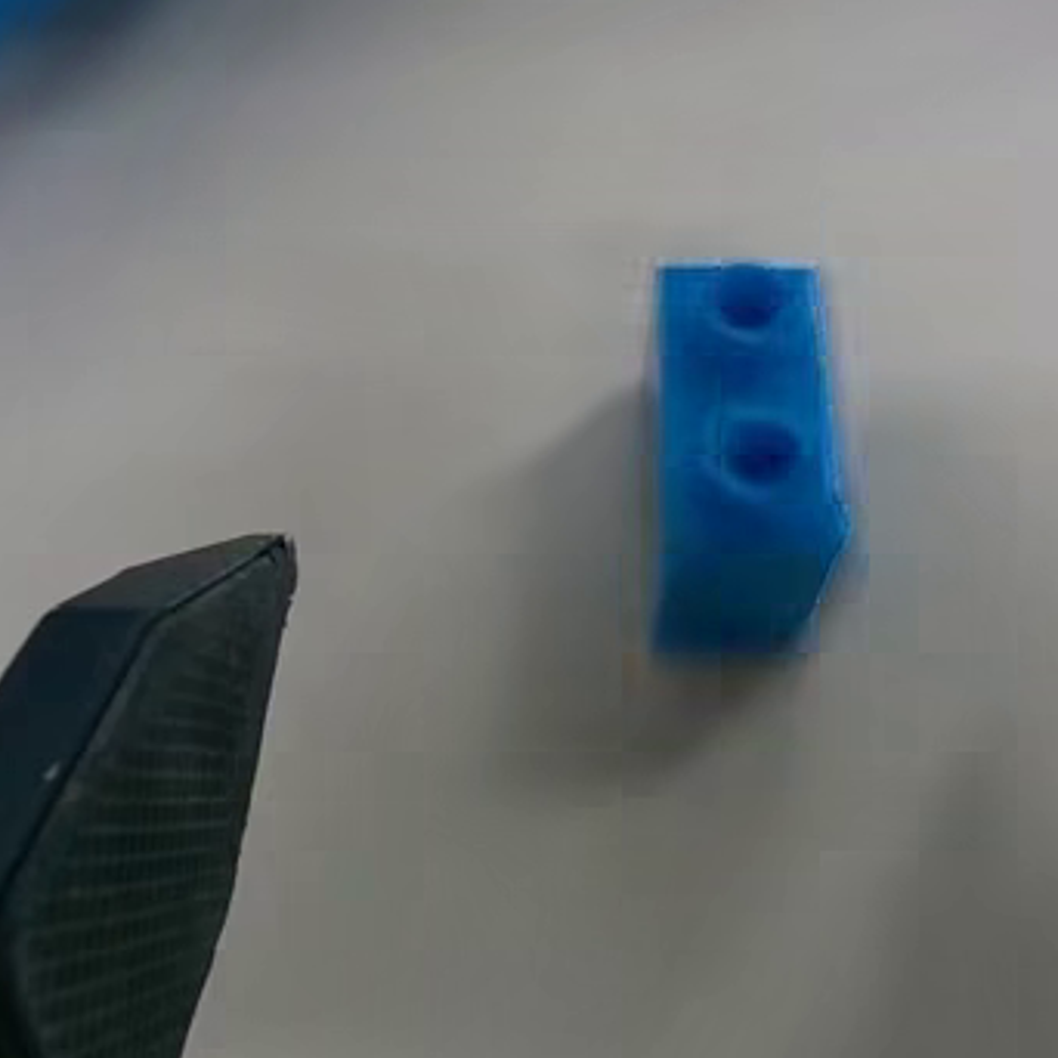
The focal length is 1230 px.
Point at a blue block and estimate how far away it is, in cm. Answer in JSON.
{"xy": [750, 450], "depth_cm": 10.3}
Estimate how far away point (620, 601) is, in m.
0.120
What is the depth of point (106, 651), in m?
0.070
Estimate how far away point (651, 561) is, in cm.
12.2
